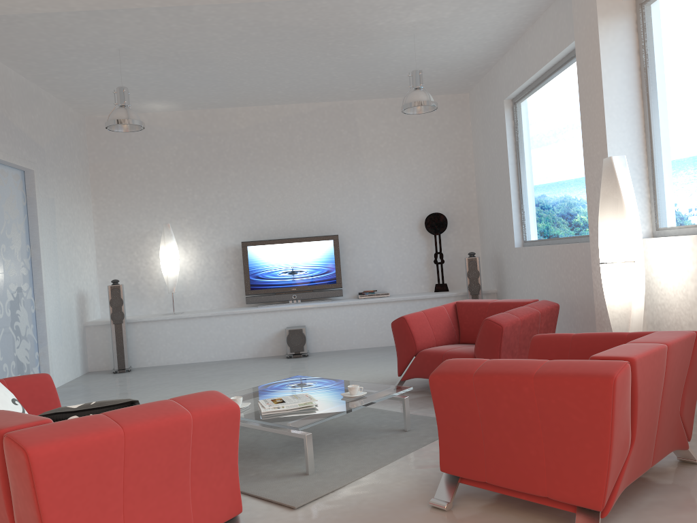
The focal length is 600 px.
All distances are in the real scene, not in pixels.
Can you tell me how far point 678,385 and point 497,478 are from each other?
0.98 meters

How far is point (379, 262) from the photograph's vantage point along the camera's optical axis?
876cm

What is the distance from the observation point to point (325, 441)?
13.3 ft

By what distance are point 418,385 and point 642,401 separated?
315cm

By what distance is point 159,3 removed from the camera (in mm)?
4666

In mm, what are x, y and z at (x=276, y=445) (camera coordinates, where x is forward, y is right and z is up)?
(4051, -487, -1231)

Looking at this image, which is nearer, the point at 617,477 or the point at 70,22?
the point at 617,477

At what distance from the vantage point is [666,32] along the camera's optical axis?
426 cm

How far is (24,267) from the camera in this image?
6552 millimetres

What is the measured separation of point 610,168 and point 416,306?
432 cm

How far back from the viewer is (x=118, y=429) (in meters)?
2.17

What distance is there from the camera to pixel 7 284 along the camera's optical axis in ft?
20.2

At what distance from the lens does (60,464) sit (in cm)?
199

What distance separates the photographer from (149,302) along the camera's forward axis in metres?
8.56

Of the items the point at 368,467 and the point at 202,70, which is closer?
the point at 368,467

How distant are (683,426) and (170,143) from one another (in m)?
7.42

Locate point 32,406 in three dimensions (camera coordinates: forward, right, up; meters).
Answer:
(3.41, -1.78, -0.82)

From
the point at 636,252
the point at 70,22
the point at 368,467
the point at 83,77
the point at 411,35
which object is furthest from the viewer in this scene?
the point at 83,77

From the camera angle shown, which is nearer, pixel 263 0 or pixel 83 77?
pixel 263 0

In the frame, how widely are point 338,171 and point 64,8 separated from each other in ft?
15.1

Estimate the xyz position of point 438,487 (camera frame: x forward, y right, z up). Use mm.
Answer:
(2940, 439, -1102)

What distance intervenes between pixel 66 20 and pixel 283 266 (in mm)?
4122

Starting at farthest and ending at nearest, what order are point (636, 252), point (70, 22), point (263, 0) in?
point (70, 22)
point (263, 0)
point (636, 252)
